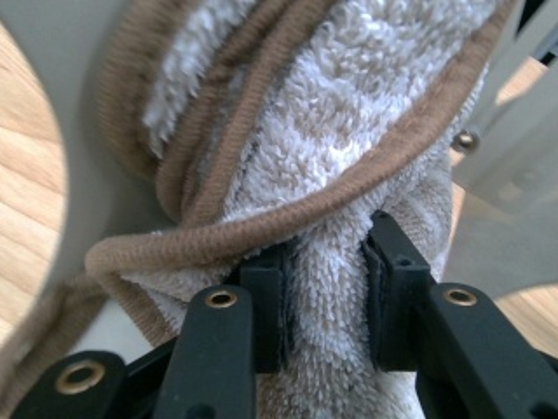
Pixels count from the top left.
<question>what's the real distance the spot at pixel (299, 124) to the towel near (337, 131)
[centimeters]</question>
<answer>0.8</answer>
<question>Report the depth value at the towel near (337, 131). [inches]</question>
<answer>3.1</answer>
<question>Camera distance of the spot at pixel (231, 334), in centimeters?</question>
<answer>5.8</answer>
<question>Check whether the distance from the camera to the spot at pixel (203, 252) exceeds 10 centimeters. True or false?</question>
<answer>False.</answer>
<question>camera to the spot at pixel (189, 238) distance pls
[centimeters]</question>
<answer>7.6</answer>
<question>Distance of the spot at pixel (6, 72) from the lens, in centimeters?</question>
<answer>15.2</answer>
